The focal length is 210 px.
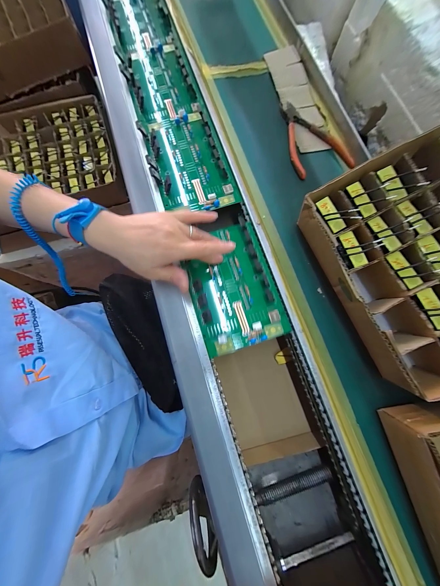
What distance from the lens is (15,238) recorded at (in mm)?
517

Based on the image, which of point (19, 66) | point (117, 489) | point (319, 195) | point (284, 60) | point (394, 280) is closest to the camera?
point (394, 280)

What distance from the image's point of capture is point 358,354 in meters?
0.29

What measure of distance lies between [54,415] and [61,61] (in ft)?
2.40

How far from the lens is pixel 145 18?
431mm

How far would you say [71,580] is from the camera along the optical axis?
0.42 m

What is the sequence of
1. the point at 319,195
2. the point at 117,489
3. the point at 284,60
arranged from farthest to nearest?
the point at 284,60, the point at 117,489, the point at 319,195

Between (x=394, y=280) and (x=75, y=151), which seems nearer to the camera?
(x=394, y=280)

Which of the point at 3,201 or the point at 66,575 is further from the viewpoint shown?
the point at 66,575

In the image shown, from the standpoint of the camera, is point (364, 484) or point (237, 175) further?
point (237, 175)

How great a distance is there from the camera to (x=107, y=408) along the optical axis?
23.8 centimetres

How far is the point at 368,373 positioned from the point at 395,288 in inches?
4.87

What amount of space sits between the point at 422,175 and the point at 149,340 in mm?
434

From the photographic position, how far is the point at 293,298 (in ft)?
0.94

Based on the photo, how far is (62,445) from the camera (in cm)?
18.4

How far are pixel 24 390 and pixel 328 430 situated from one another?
1.115 ft

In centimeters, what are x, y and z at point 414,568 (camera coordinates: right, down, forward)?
(21.2, 30.0, 22.4)

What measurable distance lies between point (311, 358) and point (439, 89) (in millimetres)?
449

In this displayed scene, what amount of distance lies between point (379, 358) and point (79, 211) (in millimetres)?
385

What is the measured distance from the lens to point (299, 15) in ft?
1.64

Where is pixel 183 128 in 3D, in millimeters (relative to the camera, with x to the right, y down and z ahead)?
(-66, -294, 368)

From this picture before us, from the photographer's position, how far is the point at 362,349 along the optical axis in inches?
11.25

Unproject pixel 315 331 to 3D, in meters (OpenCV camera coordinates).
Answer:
(0.127, 0.052, 0.275)
